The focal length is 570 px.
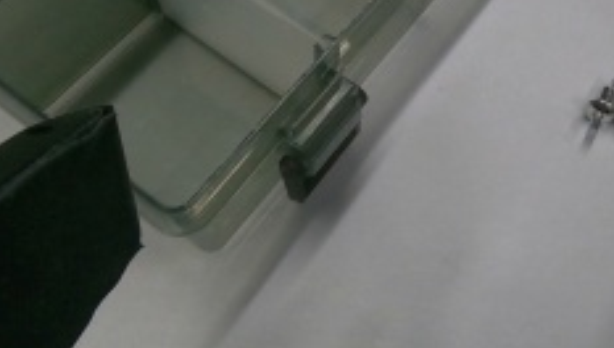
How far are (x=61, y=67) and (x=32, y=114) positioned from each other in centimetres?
4.2

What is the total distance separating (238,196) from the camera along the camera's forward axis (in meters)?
0.127

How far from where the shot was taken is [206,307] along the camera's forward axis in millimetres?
148

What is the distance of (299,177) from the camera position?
13.7 cm

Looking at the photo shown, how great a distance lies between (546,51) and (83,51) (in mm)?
136

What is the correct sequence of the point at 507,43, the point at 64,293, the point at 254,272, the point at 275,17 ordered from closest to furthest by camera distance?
the point at 64,293 < the point at 275,17 < the point at 254,272 < the point at 507,43

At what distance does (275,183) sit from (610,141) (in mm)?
101

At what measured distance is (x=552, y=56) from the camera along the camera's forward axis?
17.3cm

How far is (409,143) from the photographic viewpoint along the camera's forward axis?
16.3 centimetres

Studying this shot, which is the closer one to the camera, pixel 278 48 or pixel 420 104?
pixel 278 48

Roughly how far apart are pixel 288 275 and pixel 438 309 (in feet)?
0.132

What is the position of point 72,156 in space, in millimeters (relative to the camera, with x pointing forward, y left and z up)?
(77, 29, 2)

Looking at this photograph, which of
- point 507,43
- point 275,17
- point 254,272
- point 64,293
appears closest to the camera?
point 64,293

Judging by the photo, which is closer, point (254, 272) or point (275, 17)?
point (275, 17)

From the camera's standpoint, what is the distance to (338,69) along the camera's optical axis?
0.131 metres

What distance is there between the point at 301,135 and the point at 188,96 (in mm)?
55

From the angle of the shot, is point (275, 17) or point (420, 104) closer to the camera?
point (275, 17)

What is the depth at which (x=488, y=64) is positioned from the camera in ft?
0.564

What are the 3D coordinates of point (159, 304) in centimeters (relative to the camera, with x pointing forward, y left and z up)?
(14.9, 3.6, -3.3)

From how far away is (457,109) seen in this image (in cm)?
16.7

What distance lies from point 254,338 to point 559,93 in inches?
4.51

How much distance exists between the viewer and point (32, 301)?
70 mm

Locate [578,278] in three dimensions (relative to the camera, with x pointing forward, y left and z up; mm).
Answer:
(148, -74, -29)
